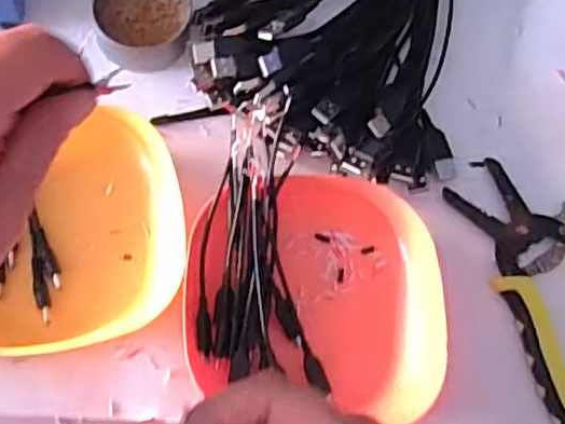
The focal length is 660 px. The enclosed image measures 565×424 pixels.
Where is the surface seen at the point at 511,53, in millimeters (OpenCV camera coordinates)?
(150, -107, 470)

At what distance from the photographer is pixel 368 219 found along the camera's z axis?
0.41 meters

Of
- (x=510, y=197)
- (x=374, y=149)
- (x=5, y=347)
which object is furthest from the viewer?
(x=510, y=197)

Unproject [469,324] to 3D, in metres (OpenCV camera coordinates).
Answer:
(0.104, 0.064, 0.405)

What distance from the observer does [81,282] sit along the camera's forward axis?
0.37 m

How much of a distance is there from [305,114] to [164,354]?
0.531 feet

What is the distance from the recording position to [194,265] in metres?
0.36

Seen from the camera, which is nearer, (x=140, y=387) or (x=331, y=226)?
(x=140, y=387)

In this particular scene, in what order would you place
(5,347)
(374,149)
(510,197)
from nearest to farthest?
(5,347) → (374,149) → (510,197)

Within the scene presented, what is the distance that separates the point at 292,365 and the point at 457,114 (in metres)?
0.20

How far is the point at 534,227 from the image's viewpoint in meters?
0.42

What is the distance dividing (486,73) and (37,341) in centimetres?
33.1

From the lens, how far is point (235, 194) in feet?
1.23

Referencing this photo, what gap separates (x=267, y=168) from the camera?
0.38m

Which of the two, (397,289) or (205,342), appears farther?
(397,289)

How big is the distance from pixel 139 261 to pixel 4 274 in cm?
7.9

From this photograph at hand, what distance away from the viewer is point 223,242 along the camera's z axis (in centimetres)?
37.1

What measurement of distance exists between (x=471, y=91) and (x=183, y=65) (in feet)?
0.62

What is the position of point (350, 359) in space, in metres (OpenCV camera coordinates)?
(0.035, 0.082, 0.381)

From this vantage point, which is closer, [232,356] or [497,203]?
[232,356]

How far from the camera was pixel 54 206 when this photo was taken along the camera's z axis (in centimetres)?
37.9

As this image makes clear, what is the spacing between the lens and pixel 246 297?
0.37m

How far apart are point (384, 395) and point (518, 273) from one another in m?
0.11
